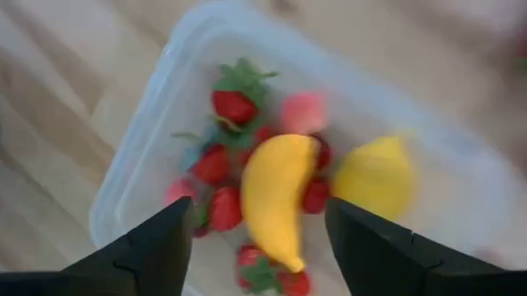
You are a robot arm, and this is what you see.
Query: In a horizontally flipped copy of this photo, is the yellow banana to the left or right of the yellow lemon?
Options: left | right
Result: right
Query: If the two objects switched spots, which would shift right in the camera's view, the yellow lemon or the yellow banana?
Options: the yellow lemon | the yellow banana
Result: the yellow banana
